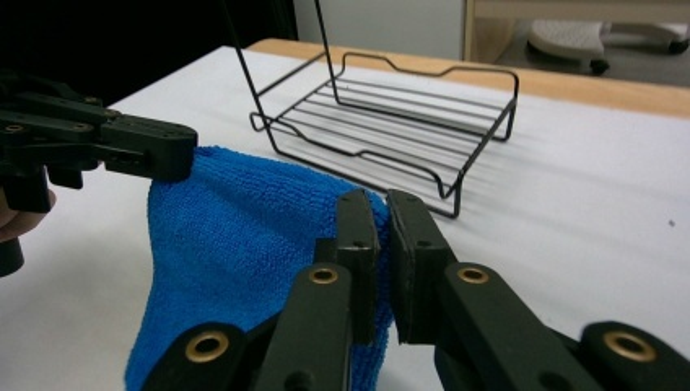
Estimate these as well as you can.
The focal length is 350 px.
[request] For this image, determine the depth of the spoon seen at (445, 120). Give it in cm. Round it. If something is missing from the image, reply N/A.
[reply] N/A
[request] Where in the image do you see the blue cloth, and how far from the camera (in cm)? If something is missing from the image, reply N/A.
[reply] (236, 237), 15 cm
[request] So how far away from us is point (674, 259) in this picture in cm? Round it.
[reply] Roughly 21 cm from the viewpoint.
